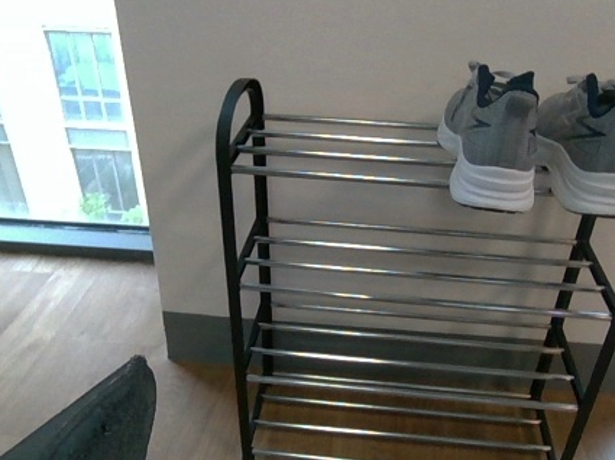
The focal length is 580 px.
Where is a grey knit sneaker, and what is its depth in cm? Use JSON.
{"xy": [595, 125], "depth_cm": 53.9}
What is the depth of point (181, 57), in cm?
75.1
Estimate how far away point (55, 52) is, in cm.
128.6
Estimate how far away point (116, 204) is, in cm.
147.1
